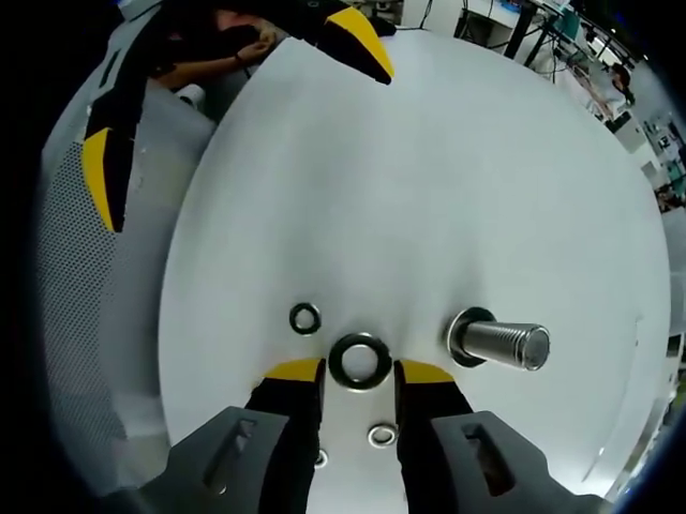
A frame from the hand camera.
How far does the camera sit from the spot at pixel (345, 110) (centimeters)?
Estimated at 16.1 centimeters.
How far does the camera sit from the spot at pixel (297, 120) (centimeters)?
Estimated at 16.0 centimeters.
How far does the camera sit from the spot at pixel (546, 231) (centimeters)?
Estimated at 13.5 centimeters.
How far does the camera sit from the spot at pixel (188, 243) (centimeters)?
Estimated at 14.1 centimeters.
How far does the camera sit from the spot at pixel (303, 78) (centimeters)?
Estimated at 17.5 centimeters.
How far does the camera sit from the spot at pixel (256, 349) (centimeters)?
Estimated at 12.5 centimeters.
